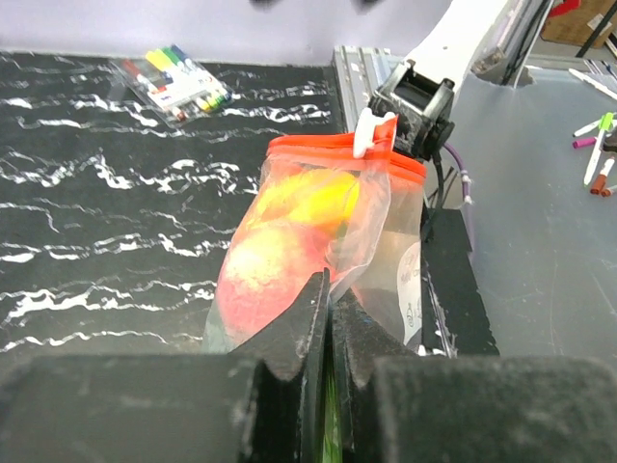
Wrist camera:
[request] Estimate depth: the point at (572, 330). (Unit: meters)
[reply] Approximately 0.433 m
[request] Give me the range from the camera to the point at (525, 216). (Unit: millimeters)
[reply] Approximately 522 mm
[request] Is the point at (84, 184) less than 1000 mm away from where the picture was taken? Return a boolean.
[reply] True
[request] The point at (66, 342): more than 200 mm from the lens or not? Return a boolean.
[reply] True
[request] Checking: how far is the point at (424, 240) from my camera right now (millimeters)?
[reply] Approximately 479 mm
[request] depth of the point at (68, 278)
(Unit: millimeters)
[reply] Approximately 417 mm
